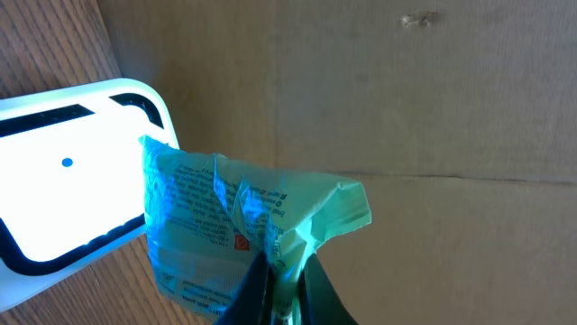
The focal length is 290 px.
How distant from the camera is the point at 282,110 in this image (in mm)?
213

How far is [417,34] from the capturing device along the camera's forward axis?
16.4 centimetres

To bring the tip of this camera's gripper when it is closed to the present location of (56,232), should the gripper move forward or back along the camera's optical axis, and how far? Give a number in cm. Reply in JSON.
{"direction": "forward", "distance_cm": 4.1}

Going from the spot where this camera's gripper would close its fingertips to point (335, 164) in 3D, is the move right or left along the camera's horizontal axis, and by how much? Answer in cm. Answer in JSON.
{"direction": "right", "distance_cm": 3.7}

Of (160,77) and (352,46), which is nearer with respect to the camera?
(352,46)

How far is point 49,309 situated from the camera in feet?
0.640

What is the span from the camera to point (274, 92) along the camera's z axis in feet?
0.688

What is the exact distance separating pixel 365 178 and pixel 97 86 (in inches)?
6.75

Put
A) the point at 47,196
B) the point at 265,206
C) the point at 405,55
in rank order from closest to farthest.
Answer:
the point at 265,206, the point at 47,196, the point at 405,55

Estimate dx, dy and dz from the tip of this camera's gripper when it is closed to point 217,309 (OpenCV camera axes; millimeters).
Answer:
(-24, 18, 10)

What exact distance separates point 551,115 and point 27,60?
1.015 feet

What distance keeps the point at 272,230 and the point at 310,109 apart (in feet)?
0.445

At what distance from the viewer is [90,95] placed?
0.138 meters

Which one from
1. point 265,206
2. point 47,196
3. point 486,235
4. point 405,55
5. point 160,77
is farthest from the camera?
point 160,77

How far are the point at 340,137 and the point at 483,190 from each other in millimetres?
97

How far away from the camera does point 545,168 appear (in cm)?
16.7

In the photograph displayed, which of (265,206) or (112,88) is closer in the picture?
(265,206)

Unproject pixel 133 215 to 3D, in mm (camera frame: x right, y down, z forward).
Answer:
(-84, 30, 162)

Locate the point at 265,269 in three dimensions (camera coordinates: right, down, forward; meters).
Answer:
(-0.006, 0.029, 0.079)

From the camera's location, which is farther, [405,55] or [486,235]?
[486,235]

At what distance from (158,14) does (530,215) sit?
0.290m

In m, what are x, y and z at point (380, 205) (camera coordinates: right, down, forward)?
(0.070, 0.032, 0.215)

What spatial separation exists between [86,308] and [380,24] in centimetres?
28.4

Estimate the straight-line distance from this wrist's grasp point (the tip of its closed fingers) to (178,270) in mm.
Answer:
43

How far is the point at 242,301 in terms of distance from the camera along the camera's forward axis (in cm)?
6.3

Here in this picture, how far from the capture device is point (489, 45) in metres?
0.154

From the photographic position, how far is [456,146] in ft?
0.591
